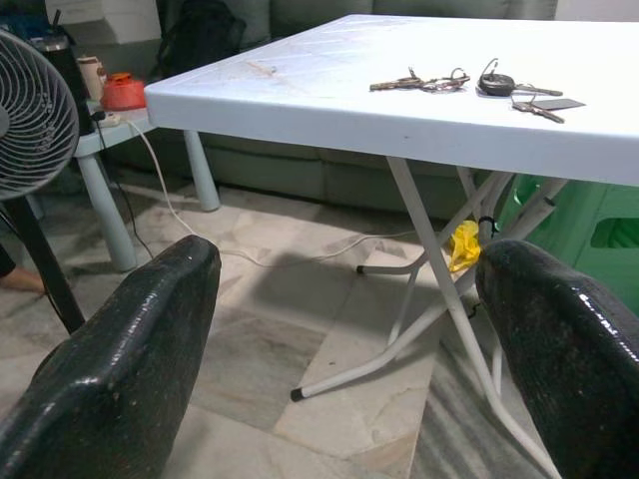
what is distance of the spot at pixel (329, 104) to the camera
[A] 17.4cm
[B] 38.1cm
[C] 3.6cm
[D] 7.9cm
B
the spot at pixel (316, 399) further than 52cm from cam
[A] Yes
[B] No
A
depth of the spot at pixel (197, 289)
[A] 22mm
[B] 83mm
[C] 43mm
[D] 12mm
B
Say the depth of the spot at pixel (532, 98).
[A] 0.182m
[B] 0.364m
B
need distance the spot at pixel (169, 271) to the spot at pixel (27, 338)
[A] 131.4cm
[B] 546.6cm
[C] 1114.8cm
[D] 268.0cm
A
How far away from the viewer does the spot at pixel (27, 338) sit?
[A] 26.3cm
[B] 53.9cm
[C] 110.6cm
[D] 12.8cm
C
